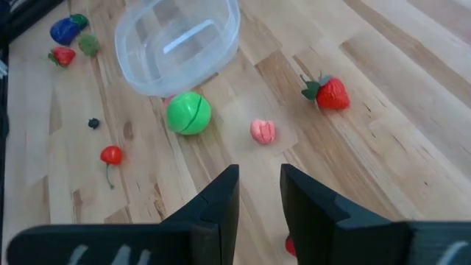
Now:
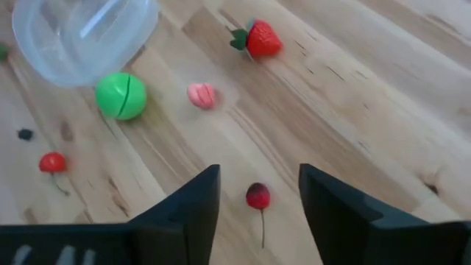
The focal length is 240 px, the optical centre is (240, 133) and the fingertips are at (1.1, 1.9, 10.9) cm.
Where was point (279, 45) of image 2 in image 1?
[347, 103]
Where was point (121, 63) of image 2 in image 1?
[193, 84]
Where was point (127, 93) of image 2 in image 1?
[196, 113]
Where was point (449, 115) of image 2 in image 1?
out of view
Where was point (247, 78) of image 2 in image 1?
[309, 125]
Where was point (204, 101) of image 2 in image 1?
[264, 138]
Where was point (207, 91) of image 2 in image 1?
[269, 129]
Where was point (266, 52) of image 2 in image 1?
[334, 107]
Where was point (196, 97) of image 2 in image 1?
[257, 132]
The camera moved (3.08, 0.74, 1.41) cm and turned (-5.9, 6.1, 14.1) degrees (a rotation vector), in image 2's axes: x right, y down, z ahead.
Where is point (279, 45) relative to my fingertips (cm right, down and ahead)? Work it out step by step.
Match in image 1: (347, 103)
Lens distortion: small
Without the rotation = (347, 103) rotated by (5.9, -6.1, -14.1) degrees = (307, 57)
Disparity in x = 307 - 279 = 28 px
Pixels from centre = 307 - 240 = 67 px
Depth = (focal length · move right - pixels from centre · move ahead) / disparity = (240 · 3.08 - 67 · 1.41) / 28 = (739.2 - 94.47) / 28 = 644.73 / 28 = 23.0 cm
Right of the camera = (x - centre x) · depth / focal length = (279 - 240) · 23.0 / 240 = 3.7 cm
Down from the camera = (y - centre y) · depth / focal length = (45 - 133) · 23.0 / 240 = -8.4 cm
From the fingertips = (right, down, depth) - fingertips = (3.7, -8.4, 23.0) - (1.1, 1.9, 10.9) = (2.6, -10.3, 12.1) cm
Between the fingers? no
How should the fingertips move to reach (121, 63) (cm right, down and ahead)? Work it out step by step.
Match in image 1: (193, 84)
Lens distortion: small
Without the rotation = (193, 84) rotated by (5.9, -6.1, -14.1) degrees = (150, 73)
Disparity in x = 150 - 121 = 29 px
Pixels from centre = 150 - 240 = -90 px
Depth = (focal length · move right - pixels from centre · move ahead) / disparity = (240 · 3.08 - (-90) · 1.41) / 29 = (739.2 - (-126.9)) / 29 = 866.1 / 29 = 29.9 cm
Right of the camera = (x - centre x) · depth / focal length = (121 - 240) · 29.9 / 240 = -14.8 cm
Down from the camera = (y - centre y) · depth / focal length = (63 - 133) · 29.9 / 240 = -8.7 cm
From the fingertips = (right, down, depth) - fingertips = (-14.8, -8.7, 29.9) - (1.1, 1.9, 10.9) = (-15.9, -10.6, 19.0) cm
Between the fingers? no
